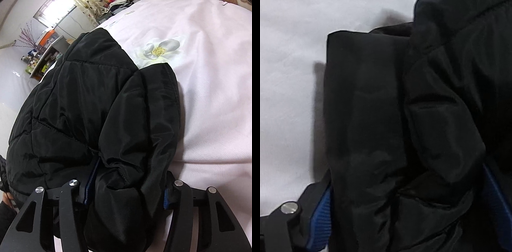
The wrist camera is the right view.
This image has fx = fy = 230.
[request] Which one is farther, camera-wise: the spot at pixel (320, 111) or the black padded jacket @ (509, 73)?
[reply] spot at pixel (320, 111)
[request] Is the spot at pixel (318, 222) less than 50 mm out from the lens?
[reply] No
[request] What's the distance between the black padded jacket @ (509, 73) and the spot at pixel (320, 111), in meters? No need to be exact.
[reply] 0.09
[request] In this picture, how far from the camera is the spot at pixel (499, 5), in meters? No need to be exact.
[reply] 0.08
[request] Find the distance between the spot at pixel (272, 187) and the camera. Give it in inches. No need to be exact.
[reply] 3
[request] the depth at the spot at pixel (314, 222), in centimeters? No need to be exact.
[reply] 8
